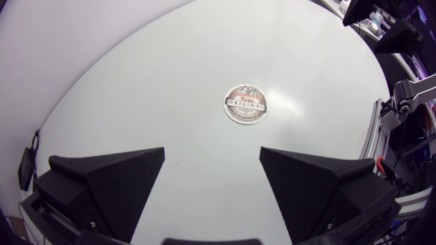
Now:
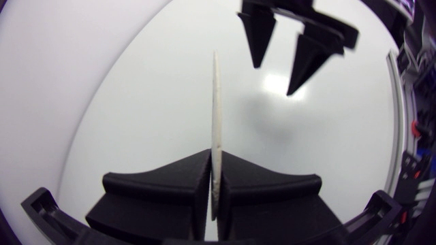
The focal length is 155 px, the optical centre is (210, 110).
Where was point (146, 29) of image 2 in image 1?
[188, 7]
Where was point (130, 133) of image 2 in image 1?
[147, 77]
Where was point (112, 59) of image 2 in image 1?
[150, 19]
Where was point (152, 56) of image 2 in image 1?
[187, 29]
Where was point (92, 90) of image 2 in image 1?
[122, 37]
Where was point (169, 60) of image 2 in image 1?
[200, 37]
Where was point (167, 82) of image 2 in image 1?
[193, 51]
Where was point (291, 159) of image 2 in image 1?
[264, 134]
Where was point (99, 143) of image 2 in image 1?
[114, 78]
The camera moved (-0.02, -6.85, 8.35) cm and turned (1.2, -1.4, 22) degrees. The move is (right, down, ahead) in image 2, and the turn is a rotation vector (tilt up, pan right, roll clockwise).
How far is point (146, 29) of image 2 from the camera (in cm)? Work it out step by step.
Match in image 1: (188, 7)
Lens distortion: too large to triangulate
Depth by eye ~ 52.3 cm
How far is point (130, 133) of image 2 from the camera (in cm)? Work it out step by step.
Match in image 1: (147, 77)
Lens distortion: too large to triangulate
Depth by eye ~ 33.0 cm
